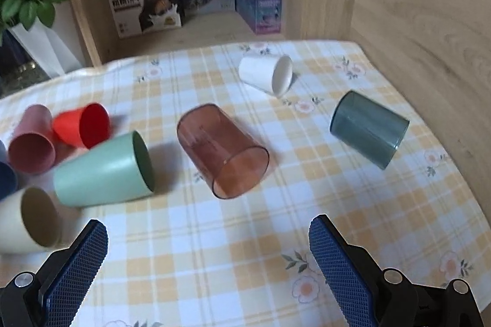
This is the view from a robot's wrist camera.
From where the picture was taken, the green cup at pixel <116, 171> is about 0.258 m away.
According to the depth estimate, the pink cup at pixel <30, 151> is 0.344 m from the camera.
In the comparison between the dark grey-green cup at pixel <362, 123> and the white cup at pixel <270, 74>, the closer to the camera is the dark grey-green cup.
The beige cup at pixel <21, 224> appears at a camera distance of 0.214 m.
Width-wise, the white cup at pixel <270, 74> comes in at 0.055 m.
